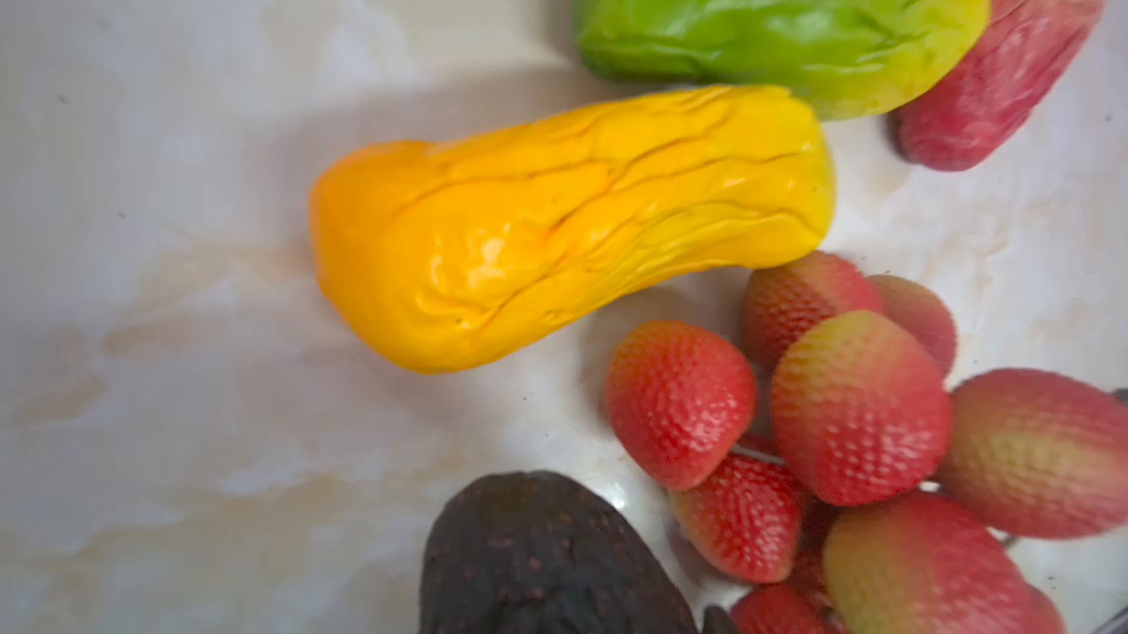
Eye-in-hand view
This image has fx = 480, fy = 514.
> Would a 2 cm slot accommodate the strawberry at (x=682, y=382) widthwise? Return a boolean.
false
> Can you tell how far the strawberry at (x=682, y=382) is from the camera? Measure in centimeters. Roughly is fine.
11
